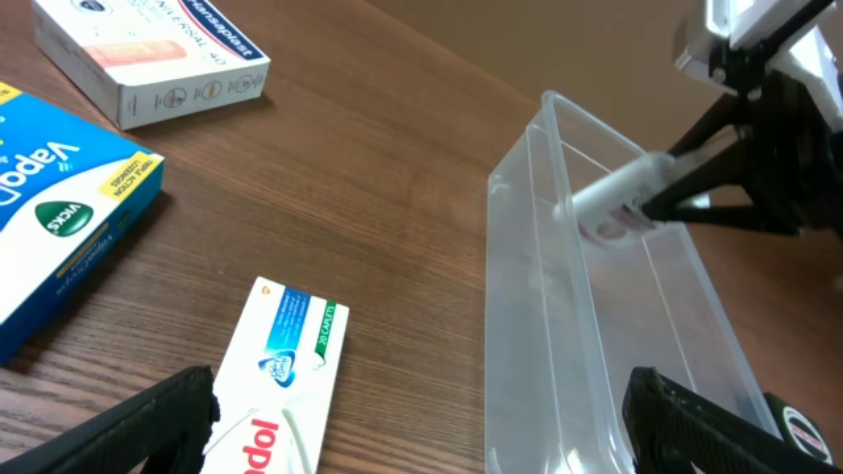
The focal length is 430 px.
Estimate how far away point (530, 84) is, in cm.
60.7
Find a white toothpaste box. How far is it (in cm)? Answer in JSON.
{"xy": [273, 383], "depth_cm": 18.8}
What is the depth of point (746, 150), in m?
0.22
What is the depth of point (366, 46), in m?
0.46
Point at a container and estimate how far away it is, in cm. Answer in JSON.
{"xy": [567, 333], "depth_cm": 21.6}
